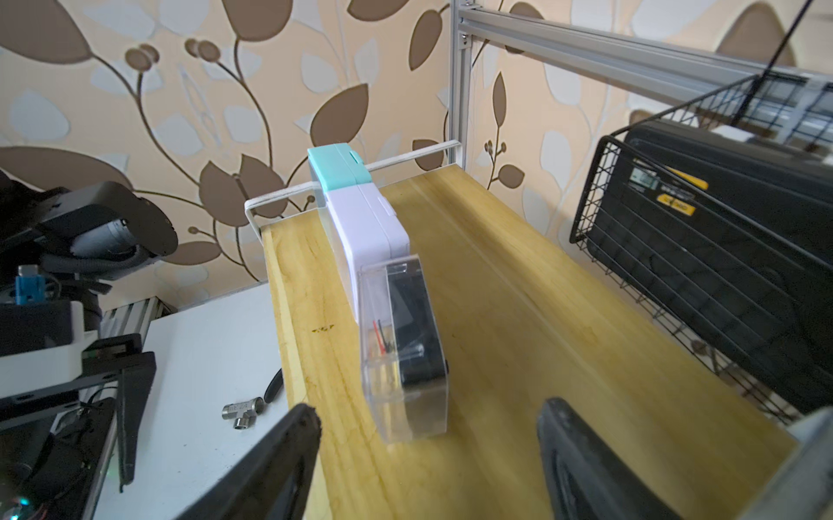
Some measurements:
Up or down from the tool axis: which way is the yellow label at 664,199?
up
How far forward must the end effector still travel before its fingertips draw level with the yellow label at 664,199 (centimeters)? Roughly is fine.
10
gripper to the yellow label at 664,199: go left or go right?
right
